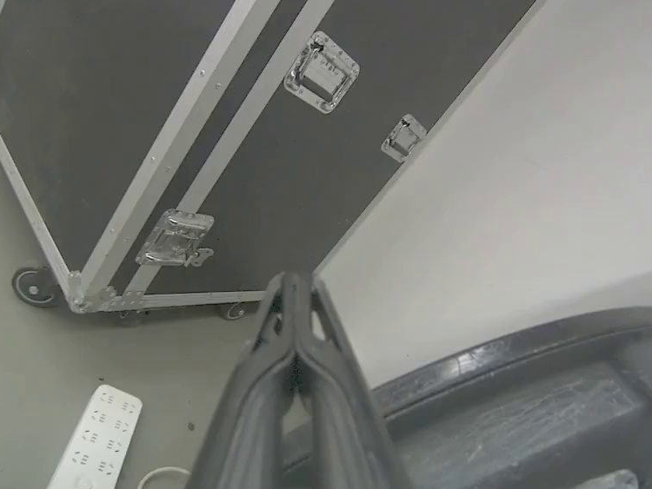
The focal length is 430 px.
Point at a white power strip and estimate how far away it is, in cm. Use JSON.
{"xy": [95, 452], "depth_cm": 72.2}
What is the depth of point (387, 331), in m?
1.217
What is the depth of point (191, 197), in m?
0.816
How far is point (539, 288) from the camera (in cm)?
100.1
